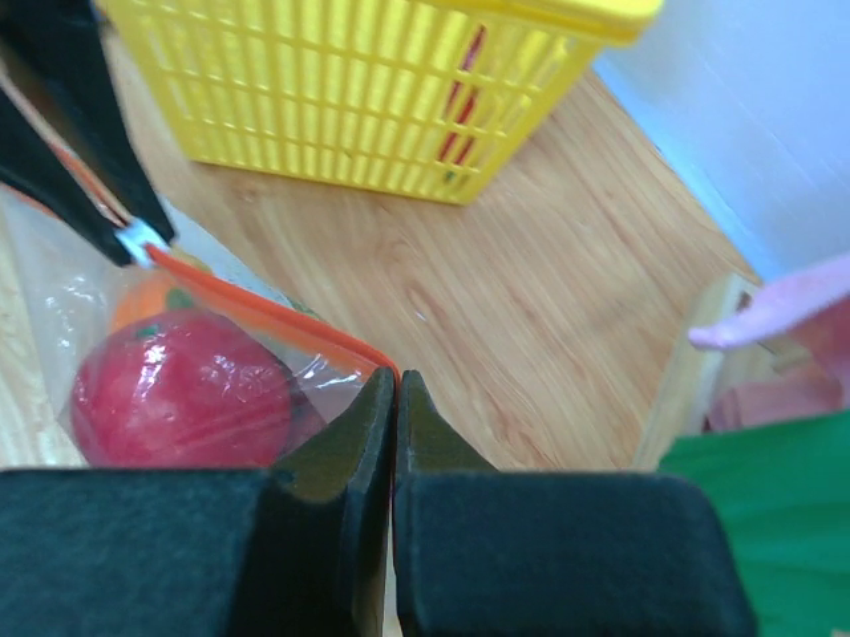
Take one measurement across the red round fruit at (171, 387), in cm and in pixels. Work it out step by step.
Real size ~ 8.1 cm
Edge pixels: (73, 387), (288, 387)
Size in the image = 288 - 73 = 215 px
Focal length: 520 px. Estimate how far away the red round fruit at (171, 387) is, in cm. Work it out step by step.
Distance from the camera = focal length * real size / size in the image = 520 * 8.1 / 215 = 19.6 cm
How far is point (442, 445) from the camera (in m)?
0.089
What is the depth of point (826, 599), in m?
0.314
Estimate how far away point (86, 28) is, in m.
0.114
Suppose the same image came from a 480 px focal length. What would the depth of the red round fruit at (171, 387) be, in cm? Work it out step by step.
Distance from the camera = focal length * real size / size in the image = 480 * 8.1 / 215 = 18.1 cm
